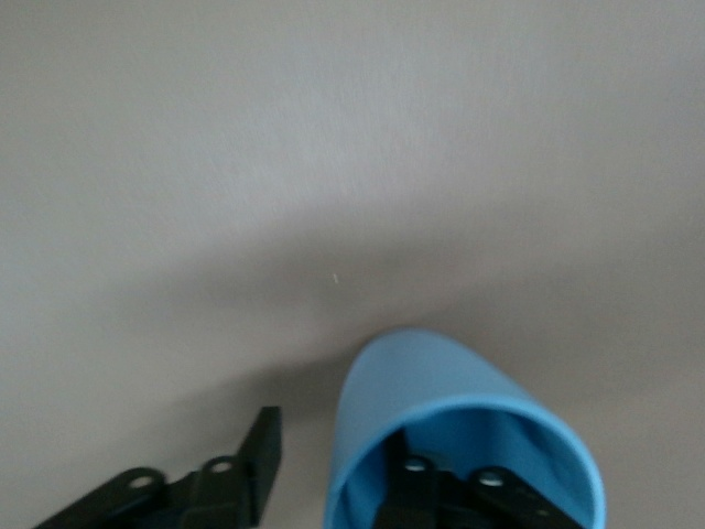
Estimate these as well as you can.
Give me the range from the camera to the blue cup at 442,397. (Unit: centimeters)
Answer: Roughly 12 cm.
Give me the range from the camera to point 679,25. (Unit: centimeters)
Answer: Roughly 20 cm.
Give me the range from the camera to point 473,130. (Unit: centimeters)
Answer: Roughly 20 cm.
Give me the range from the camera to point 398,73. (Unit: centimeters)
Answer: Roughly 20 cm.
